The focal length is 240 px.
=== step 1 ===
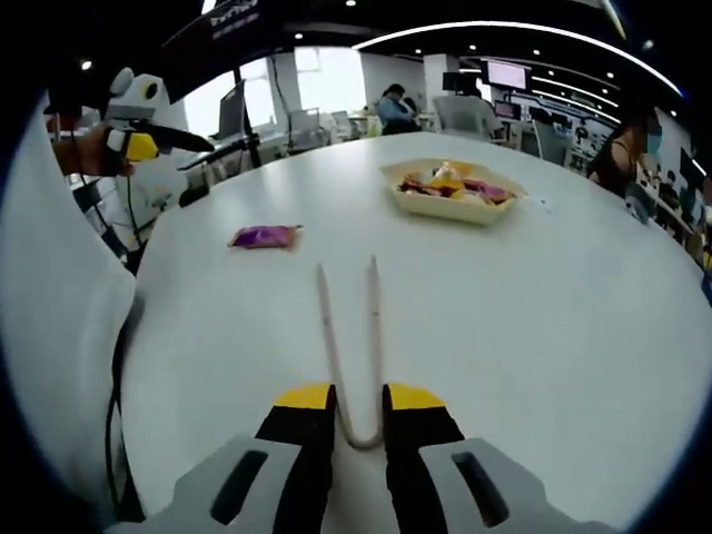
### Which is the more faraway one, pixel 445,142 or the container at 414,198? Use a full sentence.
Of pixel 445,142 and the container at 414,198, the more distant from the viewpoint is pixel 445,142.

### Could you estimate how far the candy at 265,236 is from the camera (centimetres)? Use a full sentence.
The depth of the candy at 265,236 is 24.1cm.

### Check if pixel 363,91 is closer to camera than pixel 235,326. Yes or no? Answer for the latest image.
no

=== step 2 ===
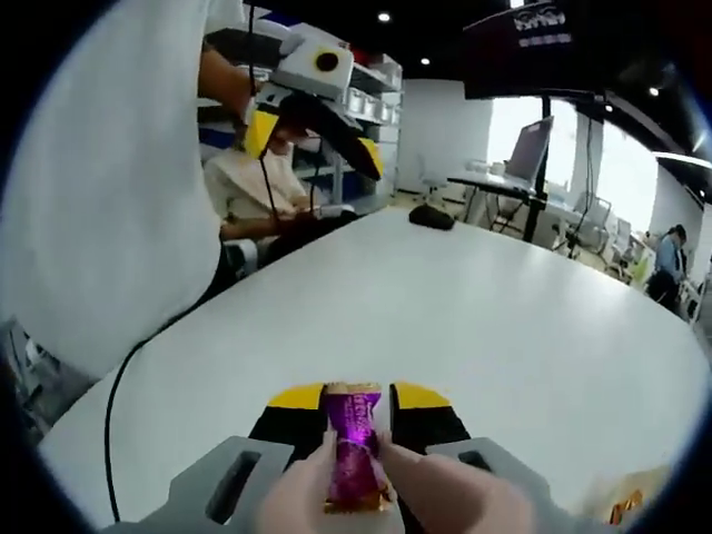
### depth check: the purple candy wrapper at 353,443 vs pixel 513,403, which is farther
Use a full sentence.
Comparing the purple candy wrapper at 353,443 with pixel 513,403, the object at greater depth is pixel 513,403.

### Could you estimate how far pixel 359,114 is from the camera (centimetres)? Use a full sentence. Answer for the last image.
The z-distance from the camera to pixel 359,114 is 196.3cm.

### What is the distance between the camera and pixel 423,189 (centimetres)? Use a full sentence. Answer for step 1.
The distance from the camera to pixel 423,189 comes out to 28.8cm.

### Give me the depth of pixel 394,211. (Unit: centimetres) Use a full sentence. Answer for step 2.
Pixel 394,211 lies at roughly 54.3cm from the camera.

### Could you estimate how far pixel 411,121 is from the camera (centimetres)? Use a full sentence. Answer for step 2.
Pixel 411,121 appears at a camera distance of 367.4cm.

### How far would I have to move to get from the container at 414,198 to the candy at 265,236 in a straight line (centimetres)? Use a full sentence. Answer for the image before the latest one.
In the real scene, the container at 414,198 and the candy at 265,236 are separated by 16.8cm, point to point.

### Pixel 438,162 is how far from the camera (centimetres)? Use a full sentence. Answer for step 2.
By my estimate, pixel 438,162 is 376.2cm from the camera.

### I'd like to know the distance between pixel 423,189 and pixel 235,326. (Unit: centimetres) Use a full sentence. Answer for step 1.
Measured in 3D, the distance from pixel 423,189 to pixel 235,326 is 26.8cm.

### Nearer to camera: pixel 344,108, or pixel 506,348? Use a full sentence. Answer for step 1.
Of pixel 344,108 and pixel 506,348, nearest the camera position is pixel 506,348.

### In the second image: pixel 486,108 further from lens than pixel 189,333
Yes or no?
yes

